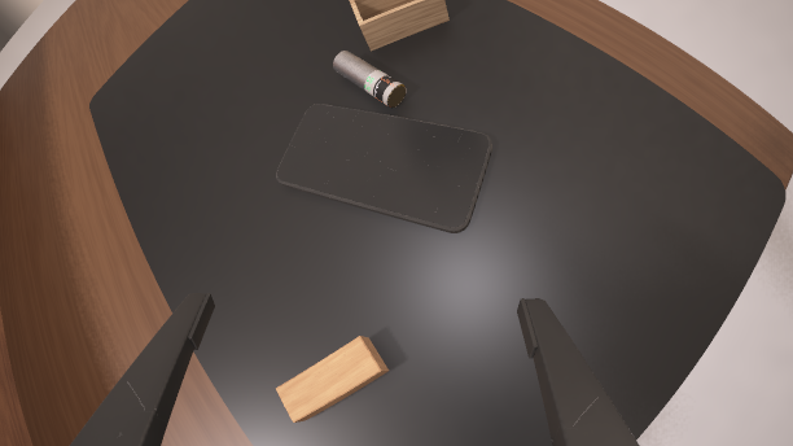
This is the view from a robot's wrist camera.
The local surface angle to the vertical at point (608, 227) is 90 deg.
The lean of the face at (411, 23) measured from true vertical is 0 deg.
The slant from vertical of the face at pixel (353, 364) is 90 deg.
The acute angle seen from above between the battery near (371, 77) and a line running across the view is 45 deg.
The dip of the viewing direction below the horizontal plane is 66 deg.
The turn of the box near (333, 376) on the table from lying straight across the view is 33 deg.
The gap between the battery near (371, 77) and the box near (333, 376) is 17.4 centimetres.
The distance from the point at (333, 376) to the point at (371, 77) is 22.4 centimetres.
